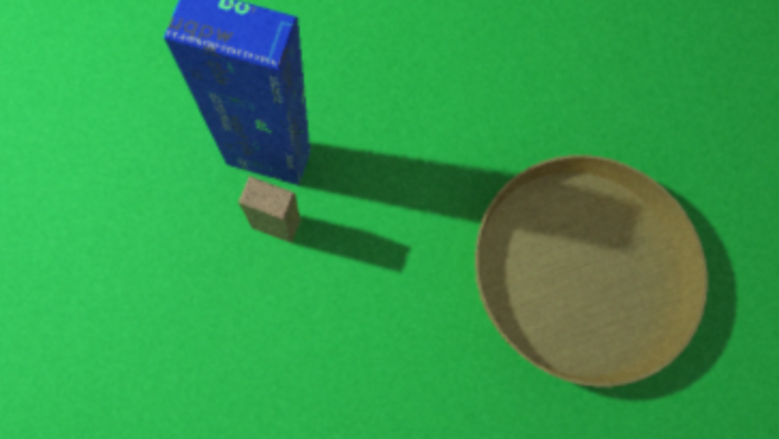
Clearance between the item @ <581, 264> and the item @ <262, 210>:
7.7 cm
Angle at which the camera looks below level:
77 deg
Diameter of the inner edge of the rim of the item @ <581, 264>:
9.6 cm
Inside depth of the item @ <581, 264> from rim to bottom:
1.4 cm
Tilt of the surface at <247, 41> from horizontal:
0 deg
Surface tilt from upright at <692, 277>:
13 deg
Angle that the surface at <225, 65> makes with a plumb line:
1 deg
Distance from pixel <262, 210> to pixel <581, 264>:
14.6 cm
